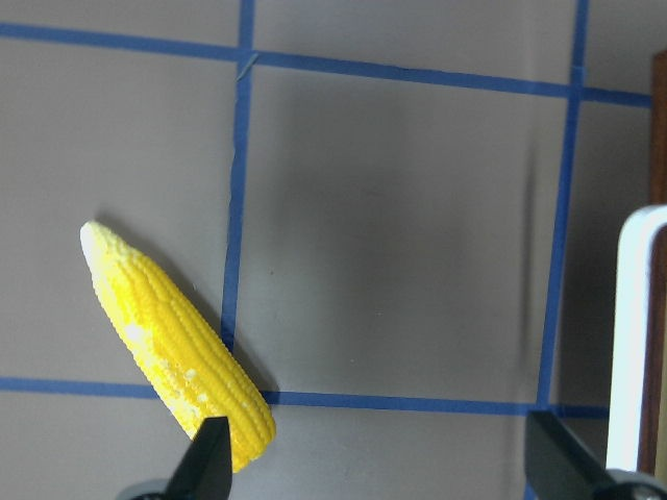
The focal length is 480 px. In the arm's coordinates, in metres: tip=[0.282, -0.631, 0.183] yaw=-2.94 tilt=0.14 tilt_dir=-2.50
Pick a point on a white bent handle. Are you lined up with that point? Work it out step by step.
White bent handle: at (647, 221)
Spot straight below the gripper: (322, 316)
Error right in the image: about 0.135 m
Error up in the image: about 0.065 m
Image right, in the arm's axes = (cos(yaw), sin(yaw)) = (cos(-2.94), sin(-2.94)) = (-0.980, -0.200)
Image up, in the arm's axes = (-sin(yaw), cos(yaw)) = (0.200, -0.980)
Move = error right * image right + error up * image up = 0.135 * (-0.980, -0.200) + 0.065 * (0.200, -0.980) = (-0.119, -0.091) m
Target = tip + move = (0.282, -0.631) + (-0.119, -0.091) = (0.163, -0.722) m
Length of the move = sqrt((-0.119)^2 + (-0.091)^2) = 0.150 m
Lined up (within 0.02 m)? 0.150 >= 0.02, so no
